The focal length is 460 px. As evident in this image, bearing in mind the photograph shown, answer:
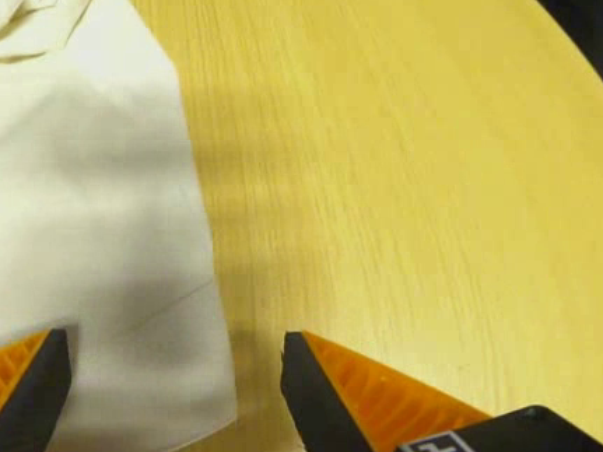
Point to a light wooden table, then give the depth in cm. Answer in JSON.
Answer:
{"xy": [420, 108], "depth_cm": 26.7}

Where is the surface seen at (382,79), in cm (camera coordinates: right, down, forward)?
(5.6, -10.3, 27.2)

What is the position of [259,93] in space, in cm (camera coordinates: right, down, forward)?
(-2.2, -8.6, 24.8)

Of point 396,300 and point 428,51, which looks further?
point 428,51

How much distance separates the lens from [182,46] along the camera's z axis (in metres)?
0.253

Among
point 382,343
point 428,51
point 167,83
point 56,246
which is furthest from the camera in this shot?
point 428,51

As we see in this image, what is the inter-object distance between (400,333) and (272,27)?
0.229 meters

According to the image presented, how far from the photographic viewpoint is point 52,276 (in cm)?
16.8

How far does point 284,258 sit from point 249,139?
75 mm

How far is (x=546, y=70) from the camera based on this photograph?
316 millimetres

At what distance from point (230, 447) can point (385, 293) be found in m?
0.104

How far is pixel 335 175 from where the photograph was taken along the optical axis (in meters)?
0.233

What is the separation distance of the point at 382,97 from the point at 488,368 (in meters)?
0.185

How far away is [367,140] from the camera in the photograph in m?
0.247

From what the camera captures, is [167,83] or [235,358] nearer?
[235,358]

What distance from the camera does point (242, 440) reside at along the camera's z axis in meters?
0.169

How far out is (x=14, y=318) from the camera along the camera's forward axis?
155 mm

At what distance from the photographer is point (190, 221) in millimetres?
201
